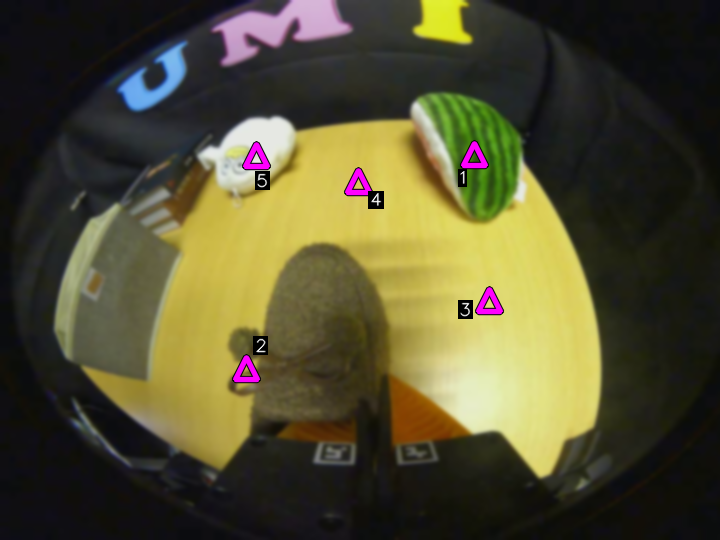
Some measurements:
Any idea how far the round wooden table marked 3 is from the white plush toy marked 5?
0.427 m
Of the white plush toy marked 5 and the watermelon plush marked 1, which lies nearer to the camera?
the watermelon plush
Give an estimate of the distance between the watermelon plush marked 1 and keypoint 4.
0.193 m
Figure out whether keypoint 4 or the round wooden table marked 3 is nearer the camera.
the round wooden table marked 3
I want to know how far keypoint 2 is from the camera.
0.246 m
